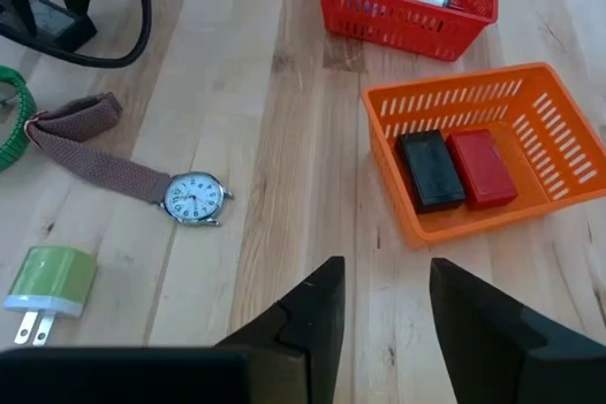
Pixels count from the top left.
Ignoring sideways offset, the brown strap is ahead of the fingertips along the tool axis by 0.152 meters.
Taken left-right from the claw, the black block at pixel (432,169) is located 0.047 meters to the right.
Aligning the claw with the green plug block at pixel (53,282) in the end effector's frame takes 0.173 meters to the left and 0.052 meters down.
For a straight-on approach to the orange basket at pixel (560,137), shift the end effector 0.144 meters to the right and 0.008 meters up.
In the pointing direction, the distance still to close between the jaws and the black block at pixel (432,169) is 0.171 meters.
In the gripper's forward direction, the gap from the tips to the green plug block at pixel (53,282) measures 0.078 meters.
The brown strap is positioned to the gripper's left.
